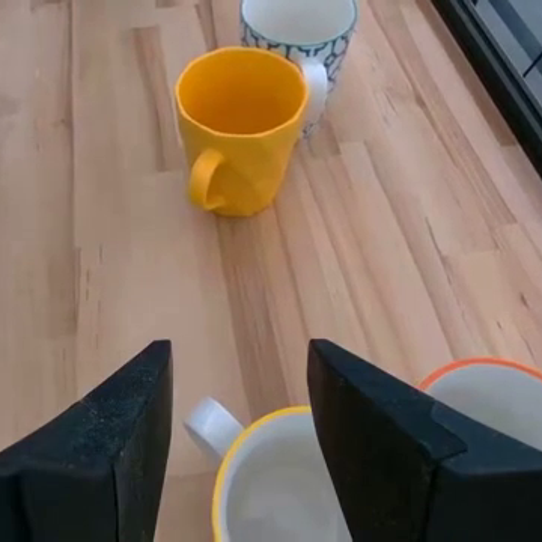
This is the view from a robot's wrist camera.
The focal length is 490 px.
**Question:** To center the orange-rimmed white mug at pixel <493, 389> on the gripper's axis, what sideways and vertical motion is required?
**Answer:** right: 4.9 inches / down: 3.0 inches

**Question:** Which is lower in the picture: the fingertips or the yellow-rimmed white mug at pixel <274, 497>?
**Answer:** the yellow-rimmed white mug at pixel <274, 497>

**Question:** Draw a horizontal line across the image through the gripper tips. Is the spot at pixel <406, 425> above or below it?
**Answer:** below

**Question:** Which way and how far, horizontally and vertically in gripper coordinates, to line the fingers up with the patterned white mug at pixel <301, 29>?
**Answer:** right: 2.4 inches / up: 3.9 inches

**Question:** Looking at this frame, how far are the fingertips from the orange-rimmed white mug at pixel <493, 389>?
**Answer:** roughly 6.9 inches

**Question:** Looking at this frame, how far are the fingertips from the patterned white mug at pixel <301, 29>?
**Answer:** roughly 12.6 inches

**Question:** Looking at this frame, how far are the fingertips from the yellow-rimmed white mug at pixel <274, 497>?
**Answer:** roughly 6.7 inches

